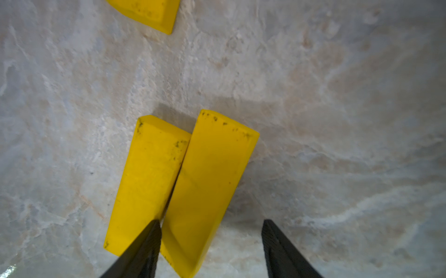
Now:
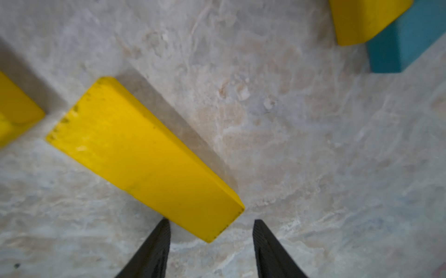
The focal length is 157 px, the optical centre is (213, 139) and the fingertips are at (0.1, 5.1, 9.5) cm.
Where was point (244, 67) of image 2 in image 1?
[319, 4]
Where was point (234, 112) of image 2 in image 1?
[329, 53]
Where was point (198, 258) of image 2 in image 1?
[358, 233]
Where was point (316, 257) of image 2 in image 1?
out of view
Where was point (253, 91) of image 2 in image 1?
[342, 20]
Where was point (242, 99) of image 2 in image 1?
[333, 36]
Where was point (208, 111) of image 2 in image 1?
[299, 69]
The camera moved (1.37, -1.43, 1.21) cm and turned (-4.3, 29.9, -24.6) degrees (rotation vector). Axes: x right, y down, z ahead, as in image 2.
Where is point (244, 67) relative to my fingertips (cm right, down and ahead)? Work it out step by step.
Match in image 1: (319, 4)
Lens distortion: small, but non-square pixels can throw off triangulation
Depth by eye ≈ 7.8 cm
Right of the camera ≈ 1.6 cm
Down from the camera ≈ -3.4 cm
From the fingertips = (right, down, depth) - fingertips = (1.6, -3.4, 7.8) - (0.1, 5.1, 9.5) = (1.5, -8.5, -1.7) cm
Would closing now pinch that exact spot? no
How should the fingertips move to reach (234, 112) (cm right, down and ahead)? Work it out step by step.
Match in image 1: (329, 53)
Lens distortion: small, but non-square pixels can throw off triangulation
Depth by eye ≈ 8.5 cm
Right of the camera = (x - centre x) * depth / focal length = (234 - 213) * 8.5 / 157 = 1.1 cm
Down from the camera = (y - centre y) * depth / focal length = (112 - 139) * 8.5 / 157 = -1.5 cm
From the fingertips = (right, down, depth) - fingertips = (1.1, -1.5, 8.5) - (0.1, 5.1, 9.5) = (1.0, -6.6, -1.0) cm
Would closing now pinch that exact spot? no
